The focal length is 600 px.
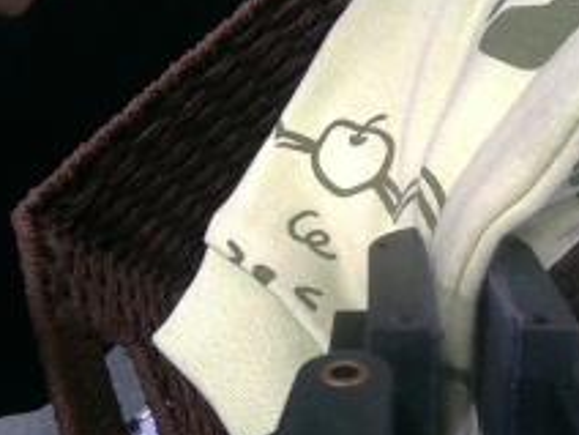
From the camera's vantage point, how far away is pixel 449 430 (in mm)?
88

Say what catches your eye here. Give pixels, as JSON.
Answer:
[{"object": "garment", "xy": [454, 102]}]

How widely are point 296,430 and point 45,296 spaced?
0.841 ft

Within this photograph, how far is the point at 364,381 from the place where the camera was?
6.8 centimetres

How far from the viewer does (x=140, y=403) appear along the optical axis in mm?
298

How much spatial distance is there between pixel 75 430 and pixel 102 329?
0.251 feet

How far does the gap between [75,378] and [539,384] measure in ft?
0.744

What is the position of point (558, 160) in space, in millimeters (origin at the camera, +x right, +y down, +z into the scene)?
(37, -8, 78)

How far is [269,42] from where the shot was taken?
344 mm

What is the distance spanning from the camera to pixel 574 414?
62 millimetres

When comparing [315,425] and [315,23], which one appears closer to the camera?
[315,425]

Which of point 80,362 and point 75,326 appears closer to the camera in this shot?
point 80,362

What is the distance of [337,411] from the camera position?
0.063 metres

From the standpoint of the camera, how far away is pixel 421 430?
7.3 cm

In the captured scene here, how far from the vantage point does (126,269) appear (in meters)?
0.386

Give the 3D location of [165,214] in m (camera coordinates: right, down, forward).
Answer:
(-0.074, -0.001, 0.383)

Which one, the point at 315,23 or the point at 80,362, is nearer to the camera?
the point at 80,362

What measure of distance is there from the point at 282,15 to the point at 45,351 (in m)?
0.207
